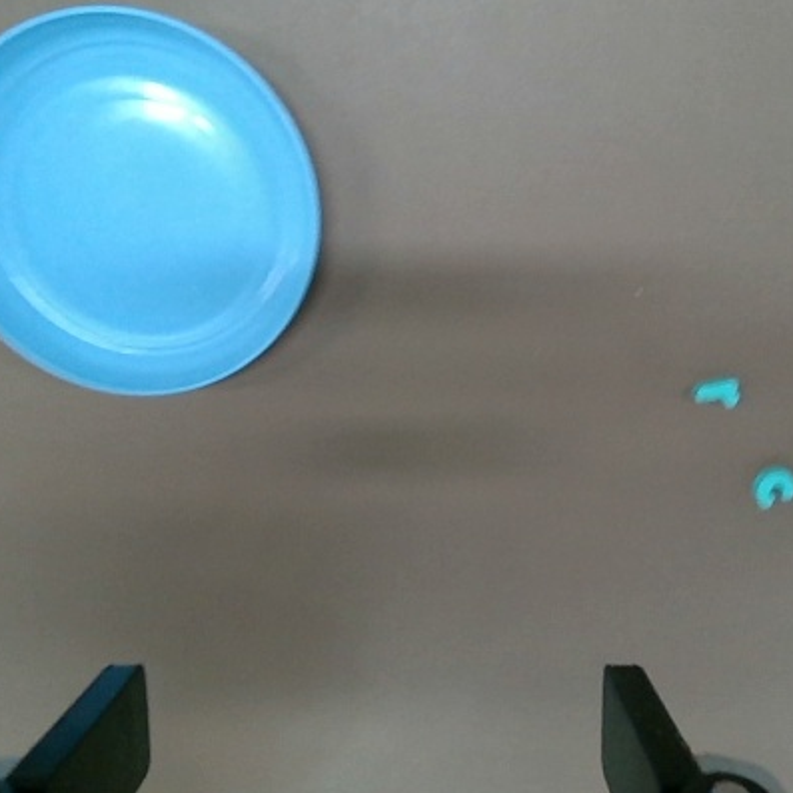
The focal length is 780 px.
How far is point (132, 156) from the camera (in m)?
0.41
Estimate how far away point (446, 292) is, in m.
0.44
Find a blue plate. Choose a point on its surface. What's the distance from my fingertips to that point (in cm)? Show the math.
Where the fingertips would meet: pixel (377, 680), depth: about 16.4 cm
Blue plate: pixel (124, 184), depth: about 41.2 cm
Ahead = object depth - fingertip depth = 41.2 - 16.4 = 24.8 cm
Right of the fingertips: about -15.0 cm
Down from the fingertips: about -17.1 cm
Distance = sqrt(ahead^2 + right^2 + down^2) = sqrt(24.8^2 + (-15.0)^2 + (-17.1)^2) = 33.7 cm
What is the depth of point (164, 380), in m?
0.43
